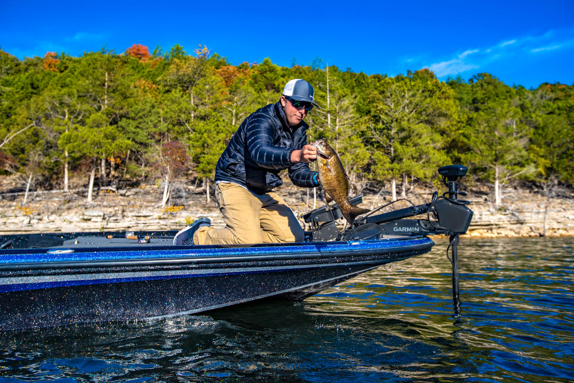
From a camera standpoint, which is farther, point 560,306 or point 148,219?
point 148,219

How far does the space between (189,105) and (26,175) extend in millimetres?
15028

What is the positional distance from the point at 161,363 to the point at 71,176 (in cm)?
4312

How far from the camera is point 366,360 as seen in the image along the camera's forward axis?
12.2ft

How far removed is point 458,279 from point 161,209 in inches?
991

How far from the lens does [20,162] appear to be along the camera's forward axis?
34.1 metres

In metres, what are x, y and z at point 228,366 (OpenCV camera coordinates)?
(-0.51, 1.55, 3.57)

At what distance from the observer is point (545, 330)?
15.4 ft

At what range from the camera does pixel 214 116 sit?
3369cm

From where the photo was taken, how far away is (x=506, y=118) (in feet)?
119

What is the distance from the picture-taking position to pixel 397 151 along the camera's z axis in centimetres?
3428

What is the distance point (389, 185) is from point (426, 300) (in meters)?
33.4

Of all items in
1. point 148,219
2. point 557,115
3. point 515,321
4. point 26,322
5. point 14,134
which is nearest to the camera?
point 26,322

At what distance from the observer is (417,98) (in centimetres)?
3678

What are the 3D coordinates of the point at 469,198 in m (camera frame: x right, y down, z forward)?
(16.85, 0.69, 37.38)

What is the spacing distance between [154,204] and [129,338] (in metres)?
28.5

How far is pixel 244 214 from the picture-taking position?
4961 mm

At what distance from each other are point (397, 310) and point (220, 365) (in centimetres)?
293

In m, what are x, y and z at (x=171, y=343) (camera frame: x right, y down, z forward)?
(-1.17, 1.55, 4.11)

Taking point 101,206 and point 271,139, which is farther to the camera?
point 101,206

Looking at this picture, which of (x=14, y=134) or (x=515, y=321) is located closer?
(x=515, y=321)

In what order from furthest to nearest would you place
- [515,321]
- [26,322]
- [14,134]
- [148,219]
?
[14,134], [148,219], [515,321], [26,322]

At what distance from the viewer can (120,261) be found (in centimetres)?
406
